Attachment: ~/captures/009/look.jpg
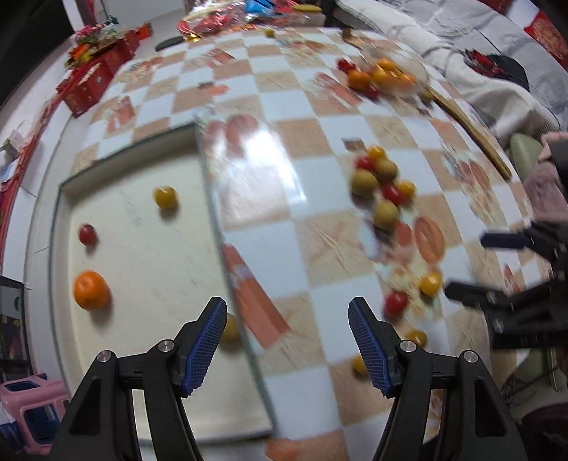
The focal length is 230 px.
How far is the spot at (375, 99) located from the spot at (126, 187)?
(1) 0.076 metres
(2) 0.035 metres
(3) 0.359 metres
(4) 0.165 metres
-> 3
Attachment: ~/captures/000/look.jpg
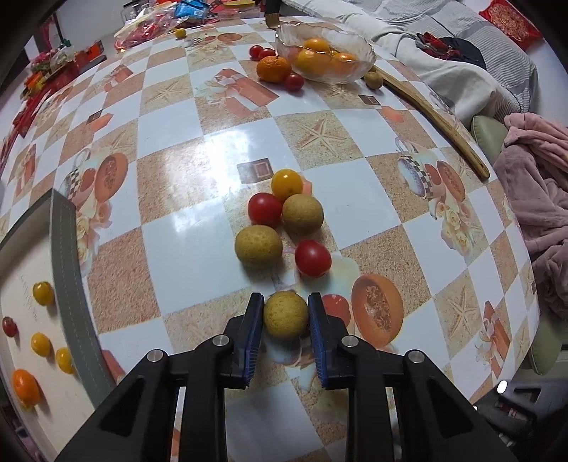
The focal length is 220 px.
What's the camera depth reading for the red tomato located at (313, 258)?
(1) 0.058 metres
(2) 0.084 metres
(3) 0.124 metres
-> 3
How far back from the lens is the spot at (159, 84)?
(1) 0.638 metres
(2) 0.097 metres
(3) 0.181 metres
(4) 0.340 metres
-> 3
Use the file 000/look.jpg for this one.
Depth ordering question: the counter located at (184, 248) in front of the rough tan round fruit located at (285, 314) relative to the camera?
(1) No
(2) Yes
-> 1
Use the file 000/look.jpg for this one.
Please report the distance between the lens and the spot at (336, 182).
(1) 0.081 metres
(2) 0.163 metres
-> 2
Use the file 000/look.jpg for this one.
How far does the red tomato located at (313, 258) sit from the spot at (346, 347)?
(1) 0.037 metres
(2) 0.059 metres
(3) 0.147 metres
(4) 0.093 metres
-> 2
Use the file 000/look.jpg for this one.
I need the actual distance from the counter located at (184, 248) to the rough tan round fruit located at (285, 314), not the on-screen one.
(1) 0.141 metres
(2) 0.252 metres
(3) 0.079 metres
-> 3
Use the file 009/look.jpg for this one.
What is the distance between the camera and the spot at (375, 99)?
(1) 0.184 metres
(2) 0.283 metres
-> 2
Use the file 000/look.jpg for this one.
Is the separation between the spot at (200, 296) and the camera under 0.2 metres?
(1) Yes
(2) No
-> 1
